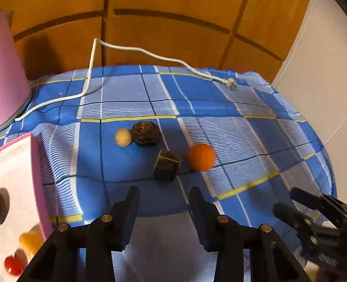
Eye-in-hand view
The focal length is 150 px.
The dark round fruit located at (145, 133) is at a depth of 20.3 cm.
The orange located at (201, 157) and the small beige ball-like fruit located at (122, 137) sit about 10.6 cm from each other.
The depth of the orange located at (201, 157) is 19.2 cm.
The camera sees the small beige ball-like fruit located at (122, 137) at a depth of 19.1 cm.
